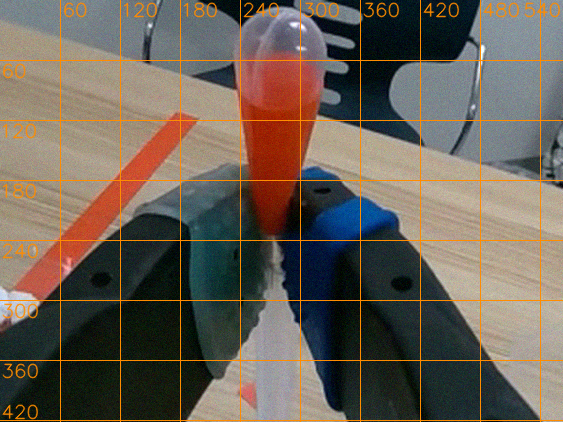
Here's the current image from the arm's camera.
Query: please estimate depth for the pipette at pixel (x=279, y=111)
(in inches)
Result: 3.4 in
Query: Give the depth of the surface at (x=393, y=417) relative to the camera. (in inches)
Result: 2.9 in
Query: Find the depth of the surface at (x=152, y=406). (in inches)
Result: 3.5 in
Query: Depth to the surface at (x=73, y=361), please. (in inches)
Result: 2.8 in
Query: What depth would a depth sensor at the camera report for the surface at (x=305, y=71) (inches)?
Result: 3.3 in
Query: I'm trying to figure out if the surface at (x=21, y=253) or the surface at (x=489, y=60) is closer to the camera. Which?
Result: the surface at (x=21, y=253)
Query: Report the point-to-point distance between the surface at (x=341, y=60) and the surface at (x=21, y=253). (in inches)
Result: 33.4 in
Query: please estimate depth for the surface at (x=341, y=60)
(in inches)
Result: 47.4 in
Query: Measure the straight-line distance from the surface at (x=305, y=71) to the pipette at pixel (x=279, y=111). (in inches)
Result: 0.2 in
